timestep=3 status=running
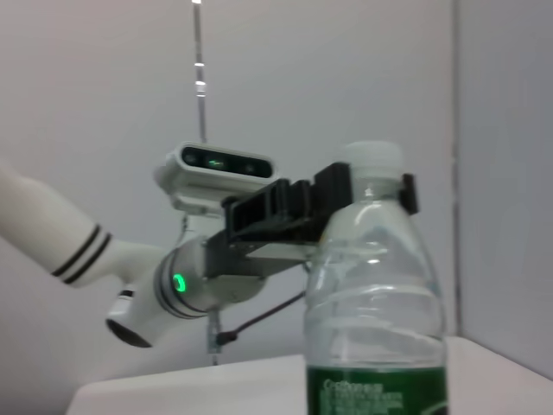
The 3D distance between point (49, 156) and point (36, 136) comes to three centimetres.
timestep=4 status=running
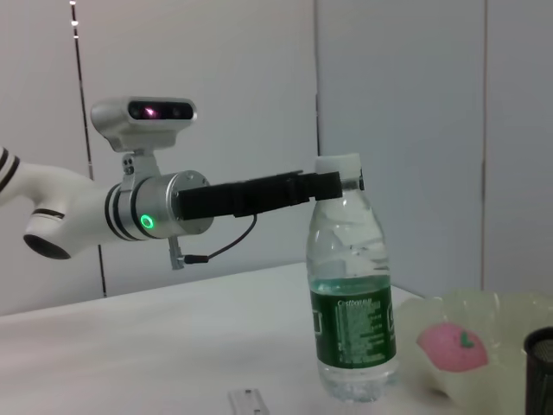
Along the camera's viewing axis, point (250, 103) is ninety-four centimetres out.
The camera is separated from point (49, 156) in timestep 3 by seventy-seven centimetres.
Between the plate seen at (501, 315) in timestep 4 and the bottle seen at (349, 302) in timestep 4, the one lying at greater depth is the plate.
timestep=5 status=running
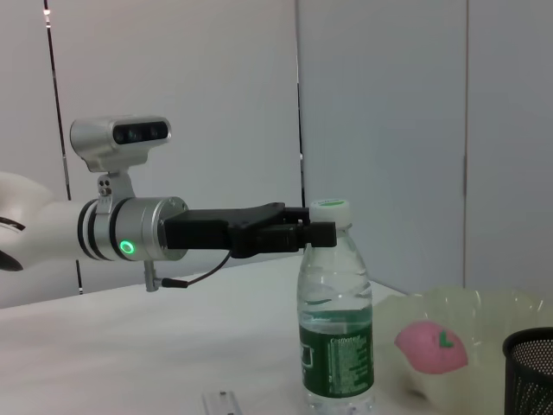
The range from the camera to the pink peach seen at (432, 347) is forty-seven centimetres.
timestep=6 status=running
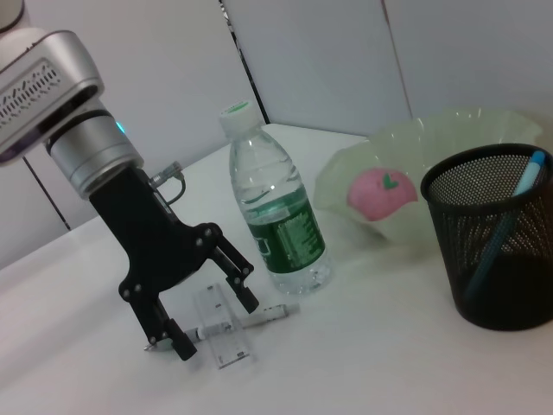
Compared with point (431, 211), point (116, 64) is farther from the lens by fifty-one centimetres.
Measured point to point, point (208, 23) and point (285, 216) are fifty-nine centimetres apart.
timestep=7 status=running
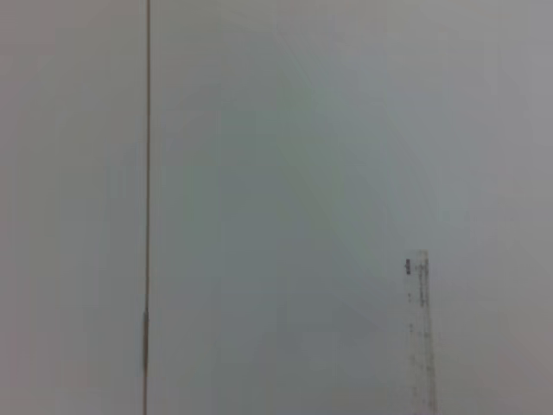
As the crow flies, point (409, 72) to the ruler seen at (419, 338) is eighteen centimetres.
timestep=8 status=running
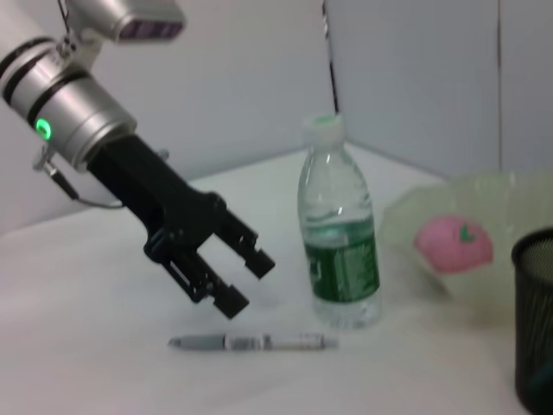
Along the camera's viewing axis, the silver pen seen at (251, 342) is forty-four centimetres out.
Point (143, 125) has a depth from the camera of eighty-seven centimetres.
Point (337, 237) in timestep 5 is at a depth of forty-two centimetres.
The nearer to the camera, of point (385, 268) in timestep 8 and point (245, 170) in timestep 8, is point (385, 268) in timestep 8.
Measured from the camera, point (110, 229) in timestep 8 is seventy-five centimetres away.
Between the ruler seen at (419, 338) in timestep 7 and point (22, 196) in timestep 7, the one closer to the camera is the ruler seen at (419, 338) in timestep 7.
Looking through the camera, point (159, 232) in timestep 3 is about eighty-one centimetres away.
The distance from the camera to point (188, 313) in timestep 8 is fifty-one centimetres.
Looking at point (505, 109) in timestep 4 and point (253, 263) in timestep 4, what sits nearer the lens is point (505, 109) in timestep 4.
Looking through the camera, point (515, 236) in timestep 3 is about seventy-three centimetres away.
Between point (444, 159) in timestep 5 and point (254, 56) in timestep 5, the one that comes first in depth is point (444, 159) in timestep 5.
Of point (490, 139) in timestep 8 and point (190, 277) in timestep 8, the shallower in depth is point (190, 277) in timestep 8.
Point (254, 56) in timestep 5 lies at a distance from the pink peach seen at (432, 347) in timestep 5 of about sixty-two centimetres.
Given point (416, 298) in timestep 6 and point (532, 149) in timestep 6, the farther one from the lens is point (416, 298) in timestep 6.
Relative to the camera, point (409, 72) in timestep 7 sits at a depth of thirty-six centimetres.
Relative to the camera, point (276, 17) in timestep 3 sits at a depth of eighty-one centimetres.
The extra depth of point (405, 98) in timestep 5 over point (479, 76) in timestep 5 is eleven centimetres.
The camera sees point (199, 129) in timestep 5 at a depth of ninety centimetres.
